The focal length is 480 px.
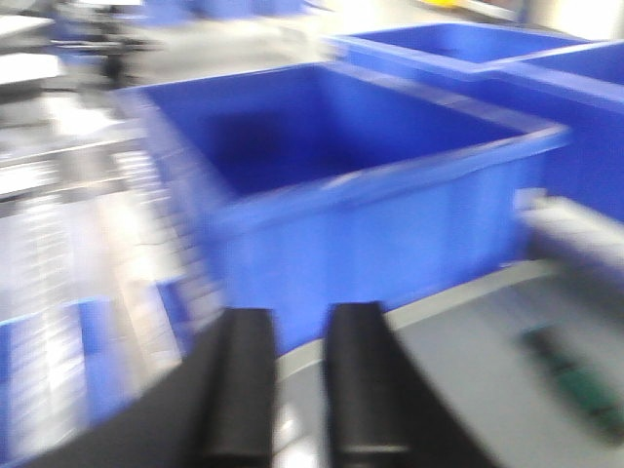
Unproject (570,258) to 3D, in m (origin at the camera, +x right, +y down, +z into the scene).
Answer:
(0.296, 0.049, 0.537)

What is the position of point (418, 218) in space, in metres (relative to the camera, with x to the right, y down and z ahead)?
(0.107, 0.004, 0.443)

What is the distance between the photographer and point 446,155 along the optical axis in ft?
1.37

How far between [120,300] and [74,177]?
40.4 centimetres

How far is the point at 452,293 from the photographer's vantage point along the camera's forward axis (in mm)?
489

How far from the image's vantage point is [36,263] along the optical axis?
0.61 metres

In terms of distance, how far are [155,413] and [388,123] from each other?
2.198 feet

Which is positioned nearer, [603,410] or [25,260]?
[603,410]

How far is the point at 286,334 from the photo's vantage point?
43.6 cm

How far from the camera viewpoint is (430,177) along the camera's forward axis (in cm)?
41.4

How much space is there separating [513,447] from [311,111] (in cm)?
62.3

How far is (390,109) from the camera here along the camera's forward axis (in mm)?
696

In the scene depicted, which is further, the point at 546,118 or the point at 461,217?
the point at 546,118

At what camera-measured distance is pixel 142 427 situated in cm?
6.9

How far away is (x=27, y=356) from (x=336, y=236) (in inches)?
12.71

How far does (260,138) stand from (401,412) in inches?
30.71

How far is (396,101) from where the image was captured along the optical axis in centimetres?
67.8

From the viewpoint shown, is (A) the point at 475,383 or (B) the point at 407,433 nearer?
(B) the point at 407,433

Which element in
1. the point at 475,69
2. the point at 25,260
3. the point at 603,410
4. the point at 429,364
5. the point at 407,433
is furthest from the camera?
the point at 475,69

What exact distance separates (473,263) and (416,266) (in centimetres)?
7.7

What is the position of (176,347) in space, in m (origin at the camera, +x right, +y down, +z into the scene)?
(-0.114, 0.122, 0.441)

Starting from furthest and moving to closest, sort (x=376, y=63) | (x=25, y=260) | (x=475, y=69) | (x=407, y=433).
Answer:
(x=376, y=63) → (x=475, y=69) → (x=25, y=260) → (x=407, y=433)

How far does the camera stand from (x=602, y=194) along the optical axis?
0.64 m
